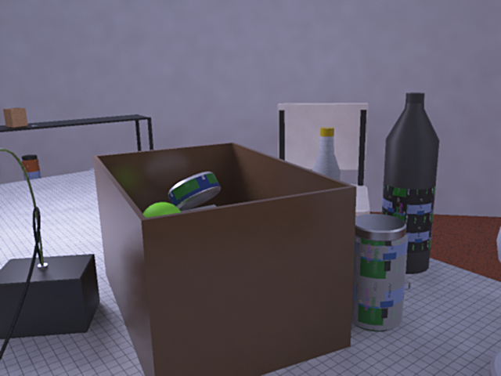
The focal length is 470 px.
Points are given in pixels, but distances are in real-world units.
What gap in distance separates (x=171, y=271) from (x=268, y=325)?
14.6 cm

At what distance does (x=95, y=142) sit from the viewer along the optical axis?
361.1cm

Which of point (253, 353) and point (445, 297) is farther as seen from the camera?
point (445, 297)

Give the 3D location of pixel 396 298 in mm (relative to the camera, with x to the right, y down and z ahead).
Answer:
(200, 150, 639)

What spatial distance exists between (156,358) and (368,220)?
336mm

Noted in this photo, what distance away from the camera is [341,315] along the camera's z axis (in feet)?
1.973

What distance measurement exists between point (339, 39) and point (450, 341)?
2.721m

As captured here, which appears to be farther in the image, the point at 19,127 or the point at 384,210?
the point at 19,127

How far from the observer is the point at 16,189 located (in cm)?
146.0

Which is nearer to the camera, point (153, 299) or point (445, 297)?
point (153, 299)

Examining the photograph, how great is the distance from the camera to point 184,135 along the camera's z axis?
11.320 feet

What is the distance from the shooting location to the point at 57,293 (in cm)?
64.6

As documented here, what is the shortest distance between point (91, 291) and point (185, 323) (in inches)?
10.17

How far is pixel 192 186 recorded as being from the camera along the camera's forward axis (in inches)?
29.50

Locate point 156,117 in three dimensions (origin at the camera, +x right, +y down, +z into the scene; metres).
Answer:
(-0.692, -0.524, 3.455)

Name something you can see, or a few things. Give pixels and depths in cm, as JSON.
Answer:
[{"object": "jar", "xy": [379, 272], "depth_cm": 62.4}]

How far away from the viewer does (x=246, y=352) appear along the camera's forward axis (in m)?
0.550

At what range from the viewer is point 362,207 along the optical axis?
1.915 m
